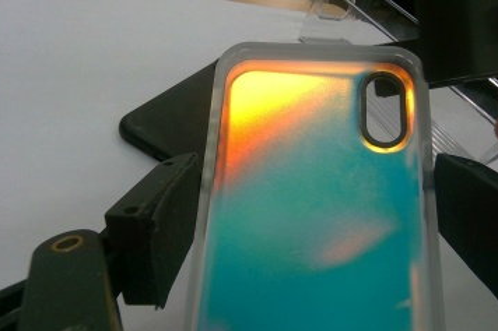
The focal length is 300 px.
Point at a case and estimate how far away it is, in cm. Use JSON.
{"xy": [314, 266], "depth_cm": 8.1}
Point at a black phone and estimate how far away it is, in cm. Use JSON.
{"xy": [162, 127], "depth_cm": 19.5}
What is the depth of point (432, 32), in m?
0.074
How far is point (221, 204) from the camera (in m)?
0.087
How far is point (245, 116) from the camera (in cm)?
9.2
